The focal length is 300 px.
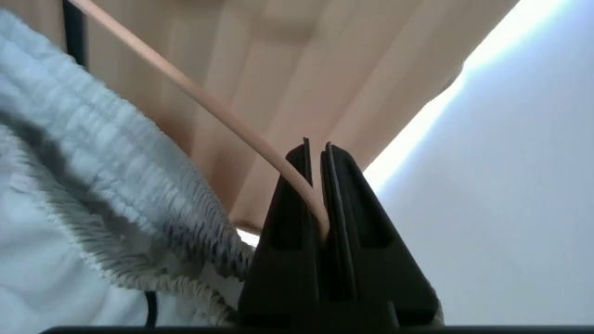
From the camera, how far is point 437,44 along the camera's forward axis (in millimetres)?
697

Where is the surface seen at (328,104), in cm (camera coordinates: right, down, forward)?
(8.7, -16.7, 80.2)

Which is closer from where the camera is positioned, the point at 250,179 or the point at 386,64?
the point at 386,64

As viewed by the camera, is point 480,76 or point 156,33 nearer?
point 156,33

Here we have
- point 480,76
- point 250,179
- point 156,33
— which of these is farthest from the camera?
point 250,179

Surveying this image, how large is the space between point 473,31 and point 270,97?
1.631 ft

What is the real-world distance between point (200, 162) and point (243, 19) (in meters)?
0.46

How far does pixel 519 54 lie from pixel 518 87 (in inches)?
2.95

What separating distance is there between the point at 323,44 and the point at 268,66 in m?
0.13

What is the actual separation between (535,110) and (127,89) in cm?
86.8

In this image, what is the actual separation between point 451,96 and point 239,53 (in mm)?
558

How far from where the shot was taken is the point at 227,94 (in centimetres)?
70.2

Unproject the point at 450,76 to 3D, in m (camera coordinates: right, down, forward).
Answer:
(0.412, -0.241, 0.796)

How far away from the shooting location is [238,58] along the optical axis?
639 millimetres

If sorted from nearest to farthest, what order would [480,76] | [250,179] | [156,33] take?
1. [156,33]
2. [480,76]
3. [250,179]

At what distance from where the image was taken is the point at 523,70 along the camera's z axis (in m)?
0.66

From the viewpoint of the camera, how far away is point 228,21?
0.56 meters

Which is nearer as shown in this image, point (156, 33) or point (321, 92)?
point (156, 33)

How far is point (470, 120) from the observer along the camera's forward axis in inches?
29.76

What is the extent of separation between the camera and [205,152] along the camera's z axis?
0.86m

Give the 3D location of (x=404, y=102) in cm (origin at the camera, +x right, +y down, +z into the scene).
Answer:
(30.4, -18.1, 84.2)

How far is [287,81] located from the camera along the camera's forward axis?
72.8 centimetres

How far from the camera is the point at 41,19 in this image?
459 mm
